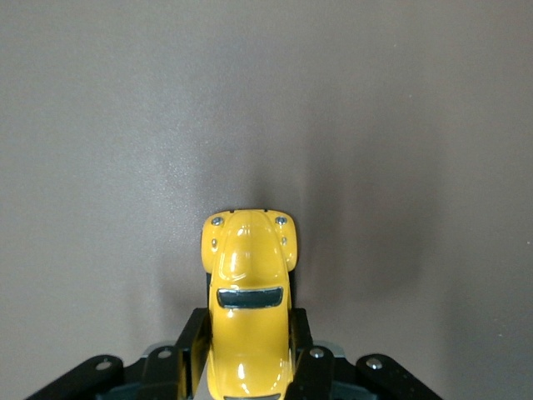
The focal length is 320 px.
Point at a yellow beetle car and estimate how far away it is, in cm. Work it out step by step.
Pixel: (248, 245)
Edges: (208, 304), (291, 304)
Size in the image = 291 - 208 = 83 px
Physical size ≈ 3.8 cm
Depth = focal length · physical size / size in the image = 320 · 3.8 / 83 = 14.7 cm
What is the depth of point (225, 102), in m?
0.170
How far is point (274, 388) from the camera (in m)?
0.143
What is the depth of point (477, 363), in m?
0.184
